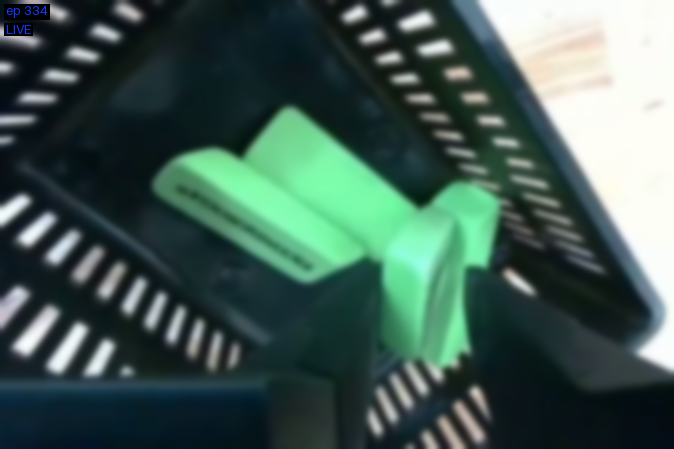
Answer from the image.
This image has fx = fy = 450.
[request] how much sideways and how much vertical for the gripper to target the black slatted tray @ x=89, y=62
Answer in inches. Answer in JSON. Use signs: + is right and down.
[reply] {"right_in": -3.0, "down_in": -2.0}
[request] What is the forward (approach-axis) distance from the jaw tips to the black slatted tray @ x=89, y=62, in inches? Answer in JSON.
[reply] {"answer_in": 0.3}
